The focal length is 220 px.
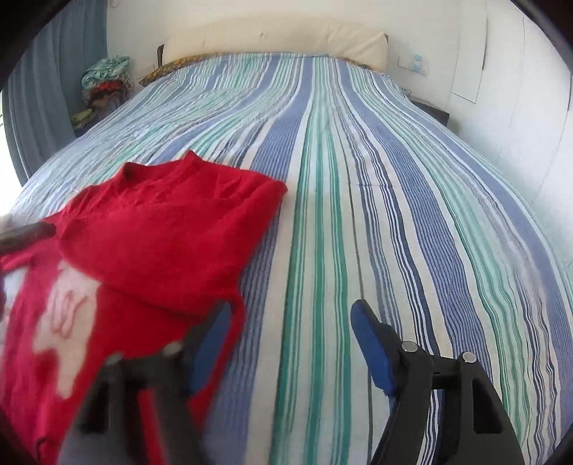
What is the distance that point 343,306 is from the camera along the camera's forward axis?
0.490 feet

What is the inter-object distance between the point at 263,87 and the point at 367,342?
105.8 cm

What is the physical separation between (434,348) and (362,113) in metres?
0.53

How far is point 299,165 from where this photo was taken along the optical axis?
0.26m

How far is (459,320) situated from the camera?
4.81 inches

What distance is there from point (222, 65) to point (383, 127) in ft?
3.90

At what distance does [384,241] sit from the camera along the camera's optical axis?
0.598ft

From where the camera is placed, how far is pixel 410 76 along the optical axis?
3.608 feet

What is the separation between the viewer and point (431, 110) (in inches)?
39.19

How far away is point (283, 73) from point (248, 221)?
3.723ft

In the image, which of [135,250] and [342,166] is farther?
[342,166]

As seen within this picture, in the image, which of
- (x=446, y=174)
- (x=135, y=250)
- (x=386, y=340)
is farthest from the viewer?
(x=446, y=174)

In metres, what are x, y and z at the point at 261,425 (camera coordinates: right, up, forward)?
(-0.015, -0.100, 0.092)

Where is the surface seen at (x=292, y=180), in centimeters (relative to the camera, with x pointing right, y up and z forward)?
(0.5, 7.2, 23.9)

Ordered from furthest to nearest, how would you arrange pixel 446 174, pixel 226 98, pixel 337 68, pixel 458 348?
pixel 337 68 → pixel 226 98 → pixel 446 174 → pixel 458 348

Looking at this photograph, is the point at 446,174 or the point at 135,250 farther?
the point at 446,174

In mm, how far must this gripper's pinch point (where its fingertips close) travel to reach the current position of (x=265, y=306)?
27

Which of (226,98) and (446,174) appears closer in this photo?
(446,174)

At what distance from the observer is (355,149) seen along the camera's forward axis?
0.28 m

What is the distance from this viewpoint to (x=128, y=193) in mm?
222

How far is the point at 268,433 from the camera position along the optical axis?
88 millimetres

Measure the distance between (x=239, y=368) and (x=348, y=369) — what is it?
67 mm

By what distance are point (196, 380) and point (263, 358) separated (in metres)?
0.07

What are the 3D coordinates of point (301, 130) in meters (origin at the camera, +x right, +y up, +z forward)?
(0.022, 0.194, 0.336)

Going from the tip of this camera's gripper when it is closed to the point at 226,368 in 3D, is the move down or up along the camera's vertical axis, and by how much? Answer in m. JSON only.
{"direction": "down", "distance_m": 0.039}

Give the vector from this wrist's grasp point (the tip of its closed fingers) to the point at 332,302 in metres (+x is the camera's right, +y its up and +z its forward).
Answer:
(0.030, -0.004, 0.023)

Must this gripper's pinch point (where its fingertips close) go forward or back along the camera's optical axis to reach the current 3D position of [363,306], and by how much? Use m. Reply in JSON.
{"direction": "back", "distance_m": 0.029}
